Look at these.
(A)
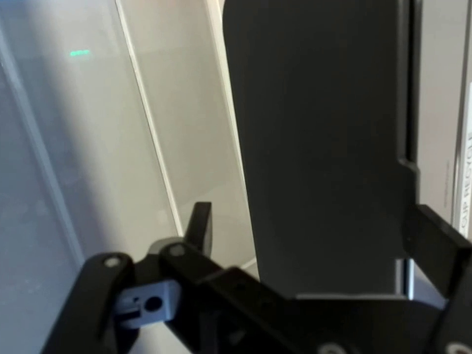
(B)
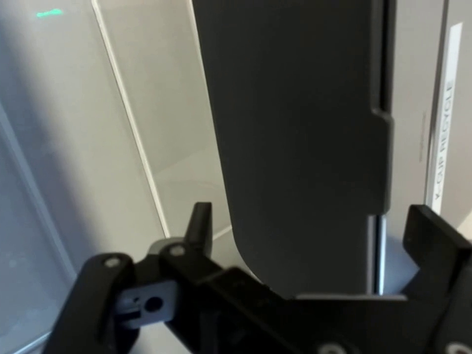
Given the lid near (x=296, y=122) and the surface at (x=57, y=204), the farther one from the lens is the surface at (x=57, y=204).
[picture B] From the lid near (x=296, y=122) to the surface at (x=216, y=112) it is 6.7 cm.
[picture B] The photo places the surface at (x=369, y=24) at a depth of 13.4 cm.
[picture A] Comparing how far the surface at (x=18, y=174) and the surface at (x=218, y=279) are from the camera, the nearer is the surface at (x=218, y=279).
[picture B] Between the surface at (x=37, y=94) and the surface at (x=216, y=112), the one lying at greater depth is the surface at (x=37, y=94).
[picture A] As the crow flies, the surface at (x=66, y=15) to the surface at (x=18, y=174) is 14.1 cm.
